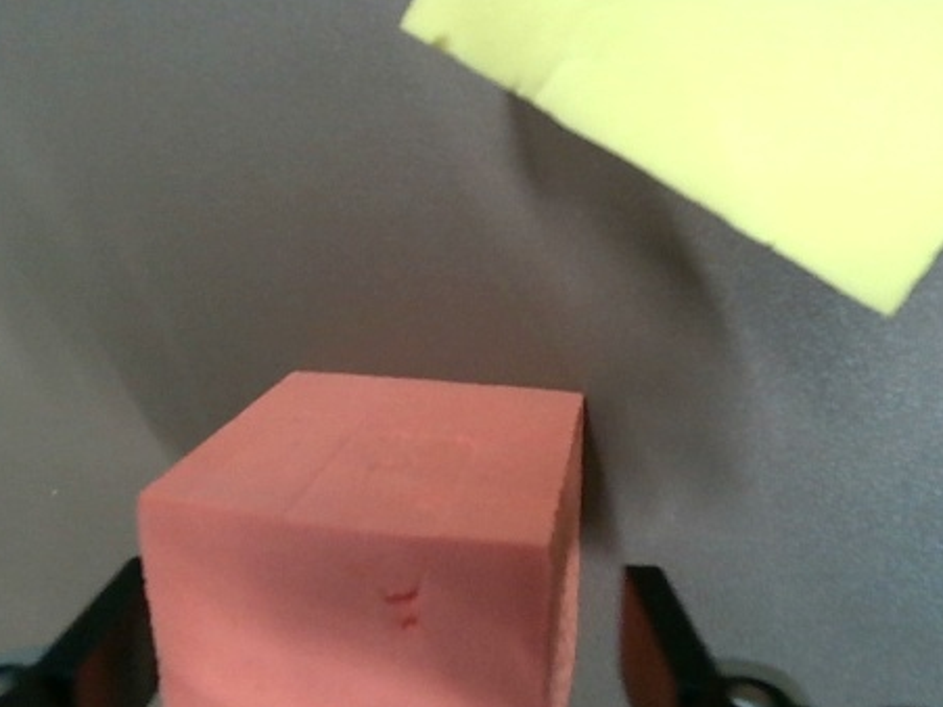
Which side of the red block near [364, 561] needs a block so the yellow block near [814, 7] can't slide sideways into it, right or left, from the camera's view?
right
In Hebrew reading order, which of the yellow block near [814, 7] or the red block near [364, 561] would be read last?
the red block
